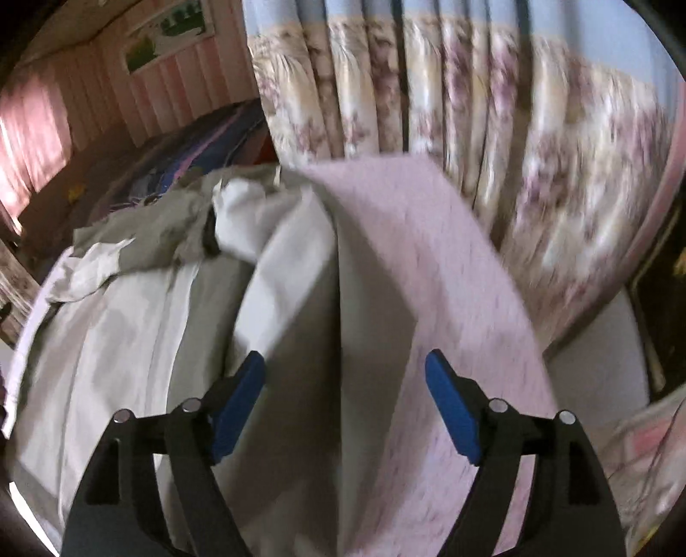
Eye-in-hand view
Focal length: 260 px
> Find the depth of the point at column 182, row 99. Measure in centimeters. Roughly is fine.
Its depth is about 218cm.
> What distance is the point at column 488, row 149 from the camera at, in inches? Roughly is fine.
Roughly 14in from the viewpoint.
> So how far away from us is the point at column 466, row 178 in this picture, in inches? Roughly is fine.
Close to 17in.
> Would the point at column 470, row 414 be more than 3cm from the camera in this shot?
yes
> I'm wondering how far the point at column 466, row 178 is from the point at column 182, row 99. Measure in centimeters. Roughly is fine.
The distance is about 346cm.
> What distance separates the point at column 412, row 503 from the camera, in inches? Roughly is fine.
That's 4in.
